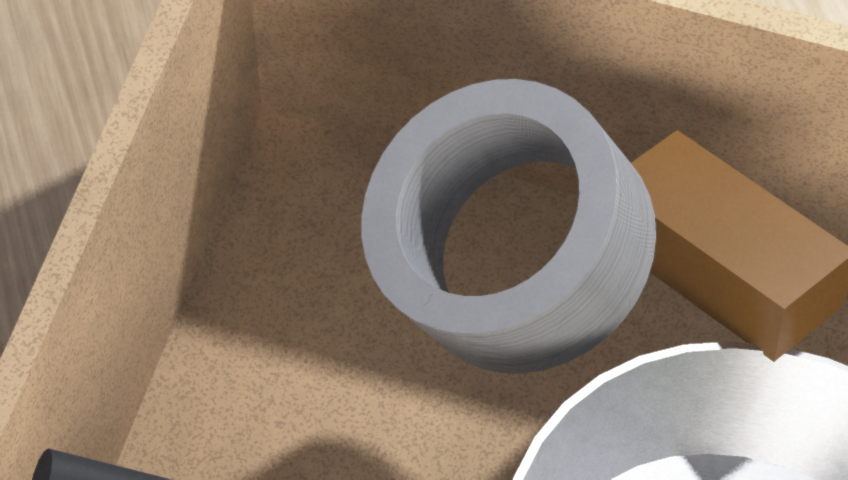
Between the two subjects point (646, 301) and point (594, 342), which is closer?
point (594, 342)

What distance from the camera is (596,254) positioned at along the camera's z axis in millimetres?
884

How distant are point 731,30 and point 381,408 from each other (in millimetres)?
234

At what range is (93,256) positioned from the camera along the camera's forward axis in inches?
36.11

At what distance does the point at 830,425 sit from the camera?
0.94 meters

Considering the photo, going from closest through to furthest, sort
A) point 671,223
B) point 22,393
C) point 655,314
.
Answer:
point 22,393 < point 671,223 < point 655,314

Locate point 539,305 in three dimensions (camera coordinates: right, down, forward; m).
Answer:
(0.043, 0.024, 0.885)

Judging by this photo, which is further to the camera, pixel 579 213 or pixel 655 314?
pixel 655 314

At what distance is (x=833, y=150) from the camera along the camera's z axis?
3.315 ft

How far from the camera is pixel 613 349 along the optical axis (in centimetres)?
106.9

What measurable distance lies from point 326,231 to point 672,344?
0.551 feet

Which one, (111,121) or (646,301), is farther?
(646,301)

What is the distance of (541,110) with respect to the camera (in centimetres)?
91.6

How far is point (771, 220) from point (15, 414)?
30.3 cm

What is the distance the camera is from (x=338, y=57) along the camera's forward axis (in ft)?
3.51

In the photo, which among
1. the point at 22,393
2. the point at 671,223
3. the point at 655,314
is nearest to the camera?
the point at 22,393

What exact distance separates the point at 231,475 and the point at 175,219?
0.378 feet

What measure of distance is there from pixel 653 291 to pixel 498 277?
0.233 feet

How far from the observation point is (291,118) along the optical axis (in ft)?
3.70

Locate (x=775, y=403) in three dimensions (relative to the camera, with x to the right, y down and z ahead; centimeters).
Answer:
(14.0, 6.5, 94.0)

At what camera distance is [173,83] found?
0.96m

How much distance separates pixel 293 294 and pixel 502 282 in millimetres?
96

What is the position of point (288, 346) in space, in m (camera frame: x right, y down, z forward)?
(-0.061, 0.048, 1.069)
